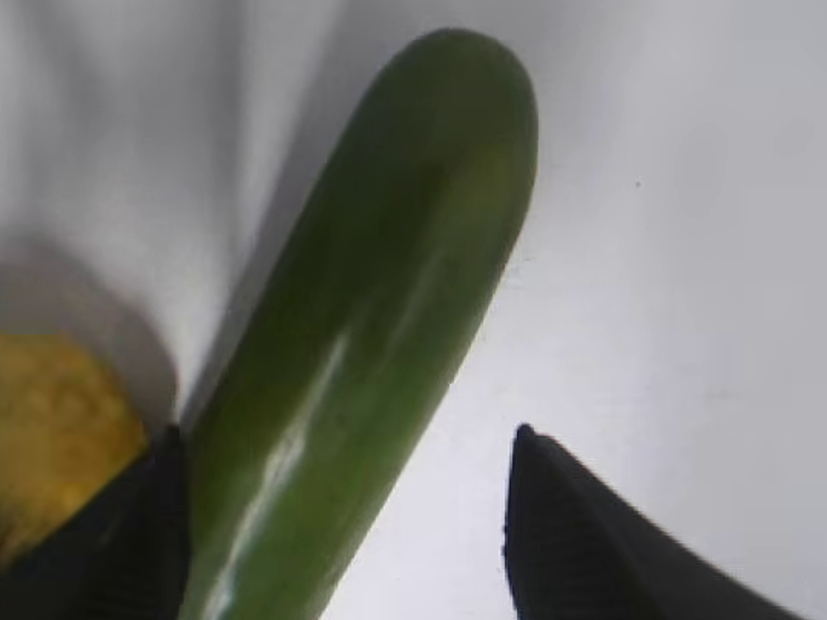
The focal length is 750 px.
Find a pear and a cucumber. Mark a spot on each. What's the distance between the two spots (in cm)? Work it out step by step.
Pear: pixel (0, 436), depth ≈ 13.8 cm
Cucumber: pixel (352, 376), depth ≈ 14.8 cm
Offset across the image ≈ 6.5 cm
Depth offset = 14.8 - 13.8 = 1.0 cm
Total distance = √(offset across the image² + depth offset²) = √(6.5² + 1.0²) = 6.6 cm
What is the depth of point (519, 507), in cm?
11.3
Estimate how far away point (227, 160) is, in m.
0.172
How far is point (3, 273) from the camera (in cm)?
18.0
